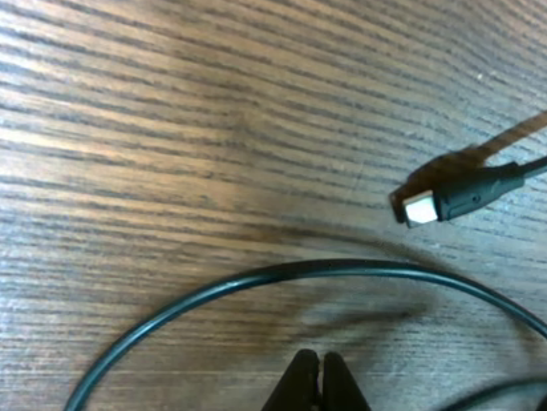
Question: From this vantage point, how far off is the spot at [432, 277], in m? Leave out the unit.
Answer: 0.106

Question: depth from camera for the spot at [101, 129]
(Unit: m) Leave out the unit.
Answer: 0.079

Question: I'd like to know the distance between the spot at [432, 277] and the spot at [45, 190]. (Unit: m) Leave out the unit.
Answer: 0.087

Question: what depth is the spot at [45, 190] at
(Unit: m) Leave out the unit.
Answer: 0.080

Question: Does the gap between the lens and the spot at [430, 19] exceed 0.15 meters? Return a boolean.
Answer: false

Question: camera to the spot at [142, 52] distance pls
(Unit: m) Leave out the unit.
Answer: 0.076

